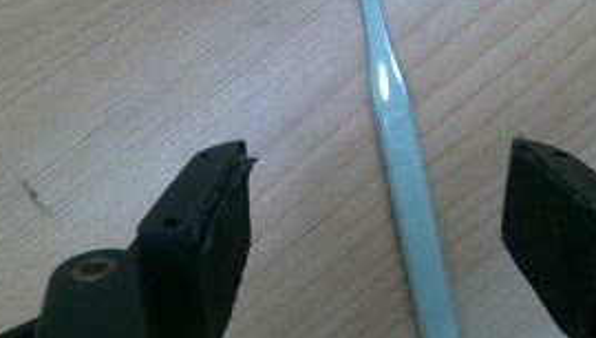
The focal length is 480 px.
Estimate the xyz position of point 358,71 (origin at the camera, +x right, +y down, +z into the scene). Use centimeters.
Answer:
(2.1, -3.3, 16.1)

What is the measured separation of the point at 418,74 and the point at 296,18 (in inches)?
1.79

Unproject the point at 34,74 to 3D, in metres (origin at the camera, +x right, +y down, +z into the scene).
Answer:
(-0.093, -0.034, 0.174)

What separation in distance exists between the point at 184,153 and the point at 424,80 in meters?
0.087

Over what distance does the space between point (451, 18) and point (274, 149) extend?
0.074 m

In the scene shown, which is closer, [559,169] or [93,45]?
[559,169]

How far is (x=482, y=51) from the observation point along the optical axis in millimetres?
155

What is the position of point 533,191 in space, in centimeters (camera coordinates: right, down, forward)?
(4.5, 0.4, 8.8)

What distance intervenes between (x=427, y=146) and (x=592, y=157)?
55 millimetres

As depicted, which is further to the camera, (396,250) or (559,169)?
(396,250)

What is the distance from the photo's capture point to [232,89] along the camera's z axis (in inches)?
6.55

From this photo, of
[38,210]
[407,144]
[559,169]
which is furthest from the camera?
[38,210]

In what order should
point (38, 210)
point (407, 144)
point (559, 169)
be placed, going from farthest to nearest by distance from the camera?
point (38, 210) → point (407, 144) → point (559, 169)

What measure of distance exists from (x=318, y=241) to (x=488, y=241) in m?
0.058

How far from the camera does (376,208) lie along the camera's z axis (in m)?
0.163

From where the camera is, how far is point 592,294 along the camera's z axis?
0.234ft

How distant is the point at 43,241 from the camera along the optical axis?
0.178m

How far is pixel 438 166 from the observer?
6.28 inches

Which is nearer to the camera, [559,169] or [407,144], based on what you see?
[559,169]

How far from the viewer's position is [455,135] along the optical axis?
0.158 m

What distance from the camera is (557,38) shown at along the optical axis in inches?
5.98

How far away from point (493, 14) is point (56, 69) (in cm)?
15.3

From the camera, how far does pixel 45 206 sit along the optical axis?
17.7 cm
